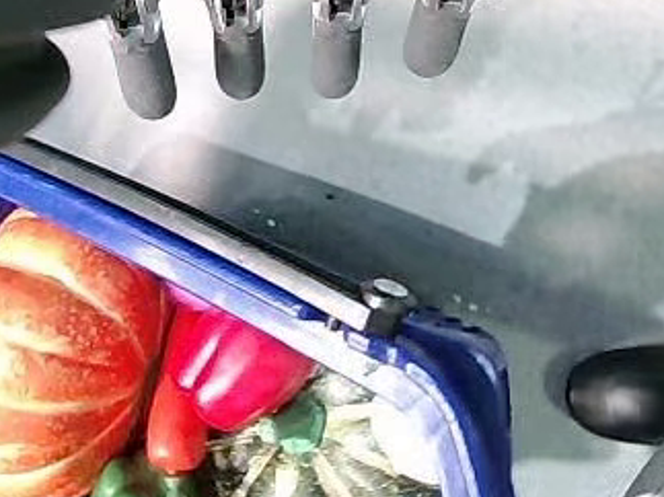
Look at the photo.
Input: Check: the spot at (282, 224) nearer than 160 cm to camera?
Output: Yep
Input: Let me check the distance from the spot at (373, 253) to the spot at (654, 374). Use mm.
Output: About 254 mm.
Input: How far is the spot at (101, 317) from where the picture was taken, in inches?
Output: The depth is 17.0 in.
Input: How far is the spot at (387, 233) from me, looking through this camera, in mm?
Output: About 633 mm.
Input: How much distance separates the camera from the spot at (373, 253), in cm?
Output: Estimated at 64.0 cm.
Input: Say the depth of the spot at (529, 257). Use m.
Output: Depth: 0.588 m.
